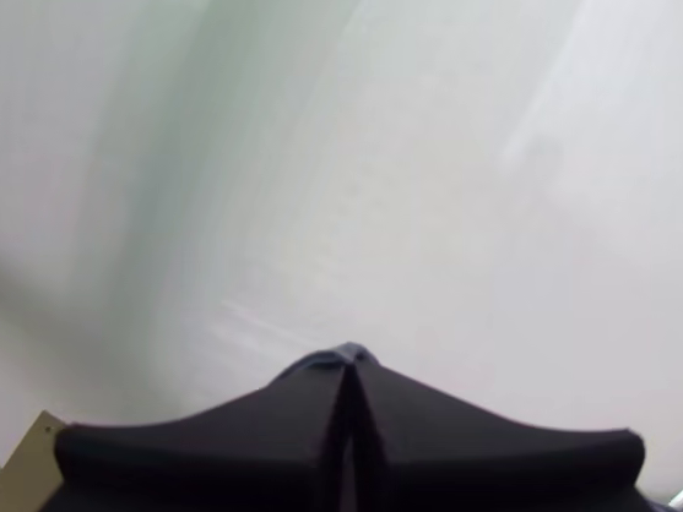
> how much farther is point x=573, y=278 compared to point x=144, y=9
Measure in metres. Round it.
0.11
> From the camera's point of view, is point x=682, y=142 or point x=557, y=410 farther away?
point x=557, y=410
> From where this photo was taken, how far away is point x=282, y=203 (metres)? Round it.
0.40
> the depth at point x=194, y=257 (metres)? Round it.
0.42
